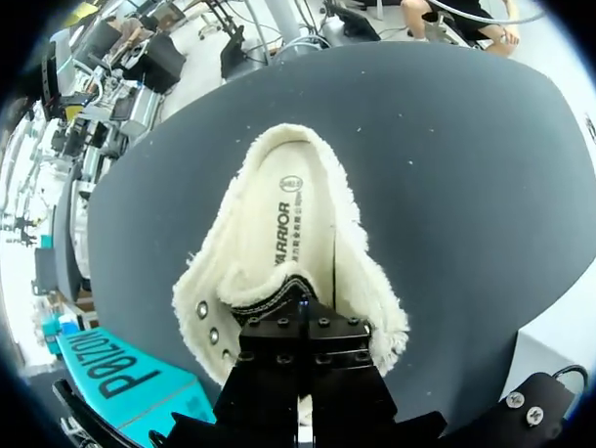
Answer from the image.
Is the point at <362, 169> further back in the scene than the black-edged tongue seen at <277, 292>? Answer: Yes.
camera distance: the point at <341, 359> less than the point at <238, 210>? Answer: Yes.
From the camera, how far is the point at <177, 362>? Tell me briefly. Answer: Estimated at 201 mm.
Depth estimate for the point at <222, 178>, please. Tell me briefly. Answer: Looks like 196 mm.
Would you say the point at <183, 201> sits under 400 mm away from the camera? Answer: Yes.
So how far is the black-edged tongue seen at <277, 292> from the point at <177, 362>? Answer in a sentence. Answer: That's roughly 232 mm.
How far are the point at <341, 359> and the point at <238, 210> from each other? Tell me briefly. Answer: Estimated: 98 mm.
